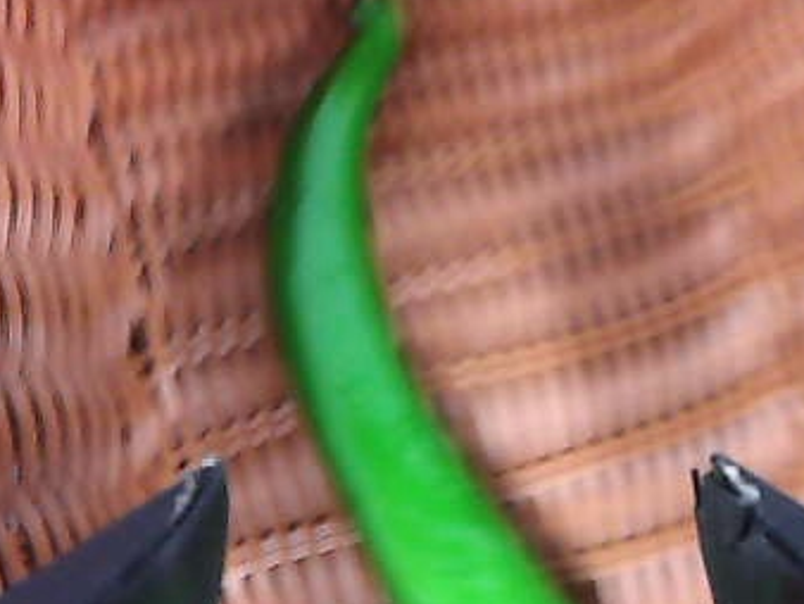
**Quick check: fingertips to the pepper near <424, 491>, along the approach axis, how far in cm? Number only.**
5.4

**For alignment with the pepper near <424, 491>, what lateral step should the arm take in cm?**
left 0.8

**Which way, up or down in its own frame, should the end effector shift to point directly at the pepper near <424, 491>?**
down

